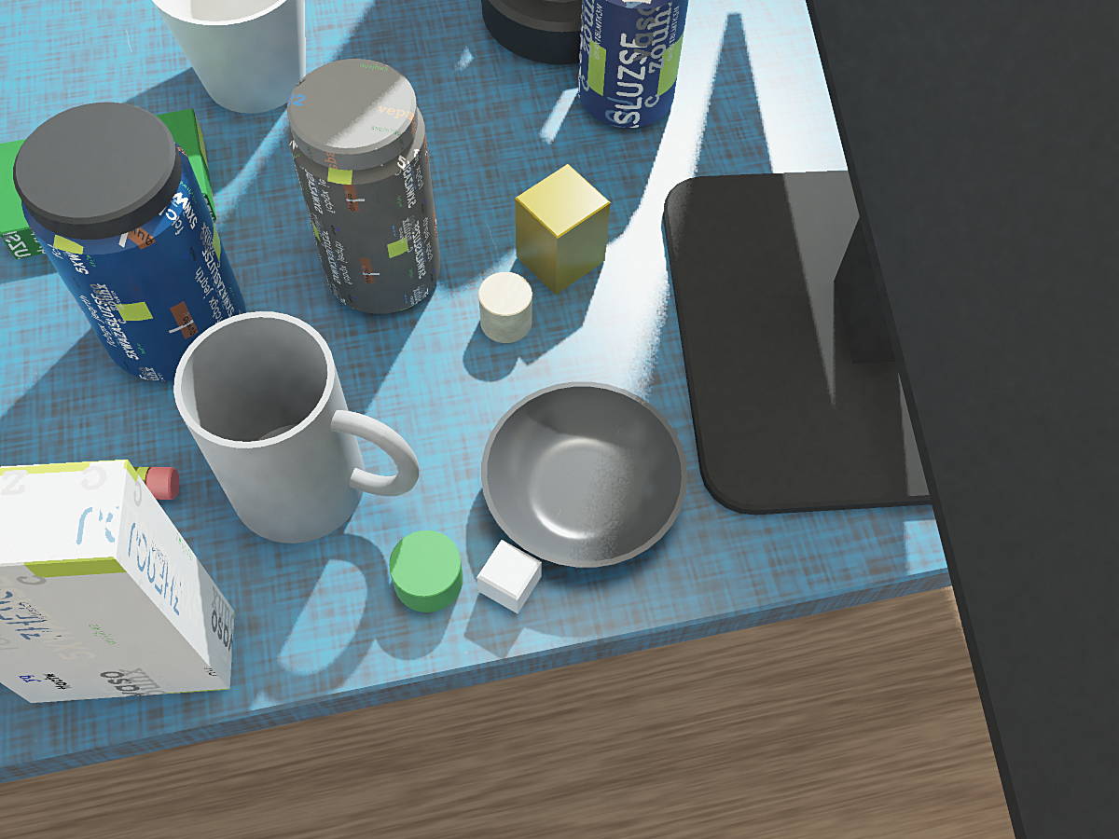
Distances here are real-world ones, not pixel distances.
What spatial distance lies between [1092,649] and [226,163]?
1.797ft

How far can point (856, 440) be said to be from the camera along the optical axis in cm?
59.6

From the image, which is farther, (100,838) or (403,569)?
(100,838)

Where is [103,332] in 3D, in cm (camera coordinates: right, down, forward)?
(-23.2, -4.4, 57.7)

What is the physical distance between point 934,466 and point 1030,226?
0.130 meters

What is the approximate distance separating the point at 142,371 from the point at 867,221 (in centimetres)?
38.2

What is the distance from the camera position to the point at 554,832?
42.52 inches

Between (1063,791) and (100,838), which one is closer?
(1063,791)

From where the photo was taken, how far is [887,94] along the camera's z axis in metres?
0.516

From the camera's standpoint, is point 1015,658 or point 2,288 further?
point 2,288

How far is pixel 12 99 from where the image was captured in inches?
28.02

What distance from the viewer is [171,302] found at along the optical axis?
0.556m

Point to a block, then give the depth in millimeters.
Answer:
(509, 576), 543 millimeters

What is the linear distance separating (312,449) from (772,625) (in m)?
0.782

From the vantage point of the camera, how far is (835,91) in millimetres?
593

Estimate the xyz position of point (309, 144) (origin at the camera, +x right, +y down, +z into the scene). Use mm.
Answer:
(-116, -127, 525)

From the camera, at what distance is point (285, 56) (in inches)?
26.73

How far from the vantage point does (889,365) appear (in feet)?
2.031
